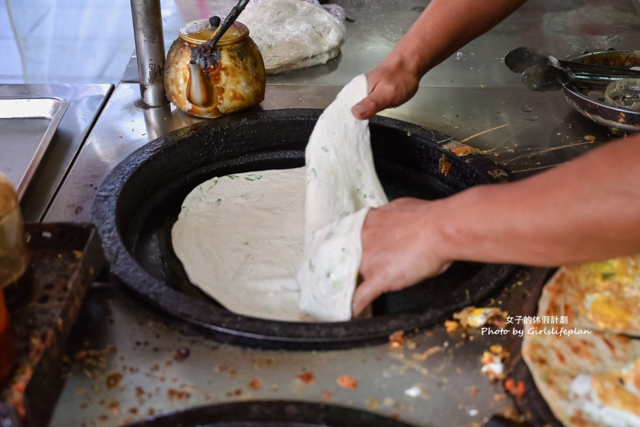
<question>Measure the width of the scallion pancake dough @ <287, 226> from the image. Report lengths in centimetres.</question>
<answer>Around 22.6 cm across.</answer>
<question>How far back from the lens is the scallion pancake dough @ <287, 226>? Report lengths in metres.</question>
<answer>Somewhere near 0.958 m.</answer>
